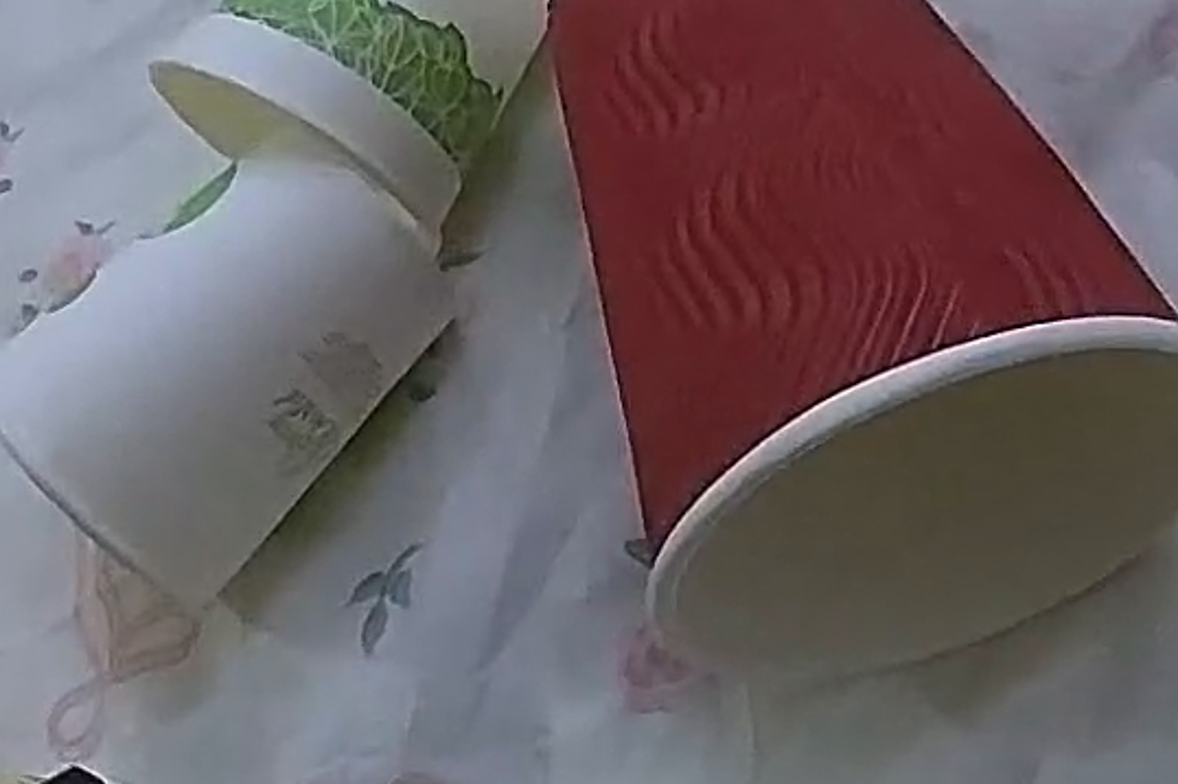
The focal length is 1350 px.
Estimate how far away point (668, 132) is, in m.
0.19
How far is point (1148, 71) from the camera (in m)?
0.21
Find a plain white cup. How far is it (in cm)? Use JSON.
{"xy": [176, 410], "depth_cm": 23.6}
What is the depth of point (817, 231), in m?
0.16
